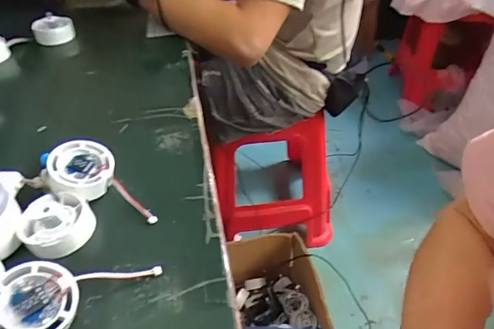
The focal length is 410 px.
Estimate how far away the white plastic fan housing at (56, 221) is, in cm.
34.7
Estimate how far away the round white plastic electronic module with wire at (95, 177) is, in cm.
36.6
